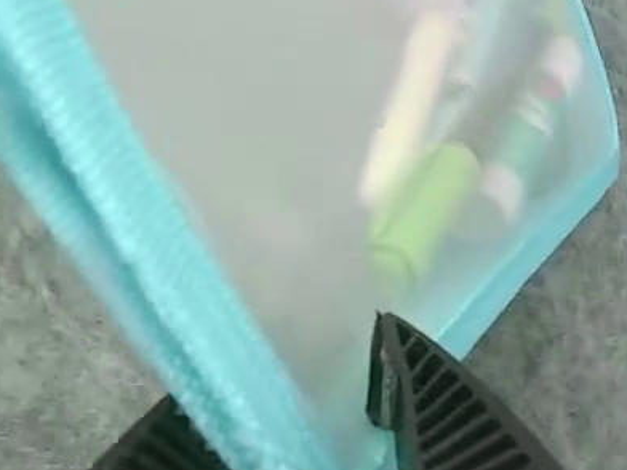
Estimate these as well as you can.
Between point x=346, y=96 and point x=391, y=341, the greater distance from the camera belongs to point x=346, y=96.
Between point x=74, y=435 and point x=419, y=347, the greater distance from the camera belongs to point x=74, y=435.
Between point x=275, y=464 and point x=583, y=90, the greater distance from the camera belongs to point x=583, y=90.
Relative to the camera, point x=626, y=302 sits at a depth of 0.25 m.
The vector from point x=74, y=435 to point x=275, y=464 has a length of 0.12 m.
